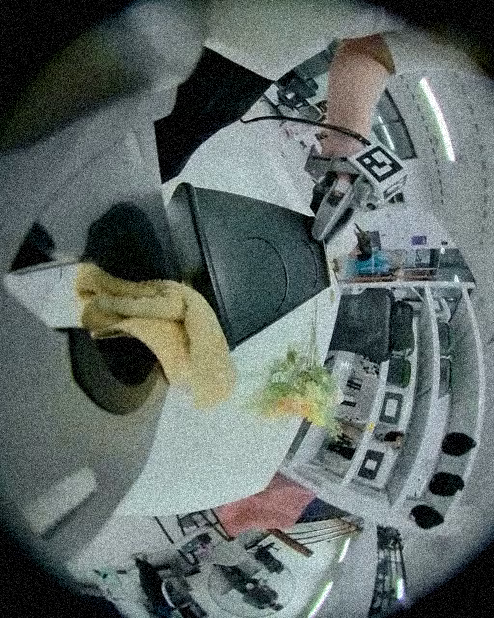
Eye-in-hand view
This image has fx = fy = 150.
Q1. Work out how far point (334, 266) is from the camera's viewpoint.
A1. approximately 256.2 cm

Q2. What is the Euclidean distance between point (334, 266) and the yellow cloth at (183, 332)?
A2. approximately 311.7 cm

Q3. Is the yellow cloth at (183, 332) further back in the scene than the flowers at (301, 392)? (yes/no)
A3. no

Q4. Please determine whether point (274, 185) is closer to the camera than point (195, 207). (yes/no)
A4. no

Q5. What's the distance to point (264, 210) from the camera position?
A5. approximately 13.8 cm

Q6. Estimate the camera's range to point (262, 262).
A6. approximately 13.7 cm

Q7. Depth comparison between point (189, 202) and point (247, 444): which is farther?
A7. point (247, 444)

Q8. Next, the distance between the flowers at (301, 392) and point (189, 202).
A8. approximately 33.0 cm

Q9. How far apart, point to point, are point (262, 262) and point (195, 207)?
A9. approximately 7.8 cm

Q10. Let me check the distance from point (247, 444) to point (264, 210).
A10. approximately 39.9 cm

